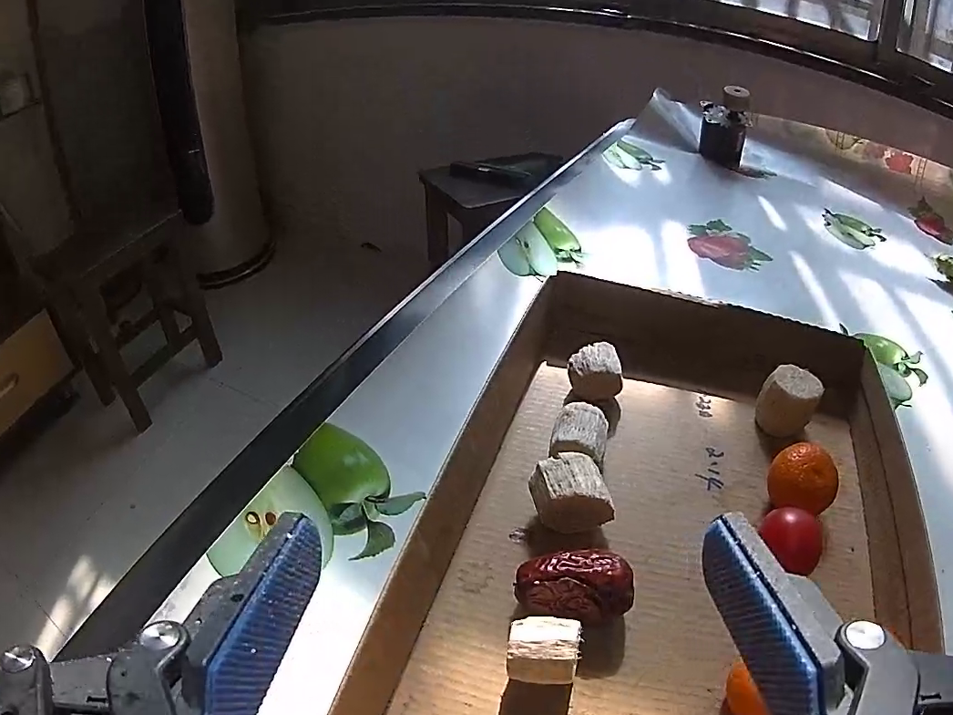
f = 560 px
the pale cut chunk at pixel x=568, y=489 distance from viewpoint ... 21.6 cm
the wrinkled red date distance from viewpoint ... 18.9 cm
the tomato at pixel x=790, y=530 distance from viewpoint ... 20.2 cm
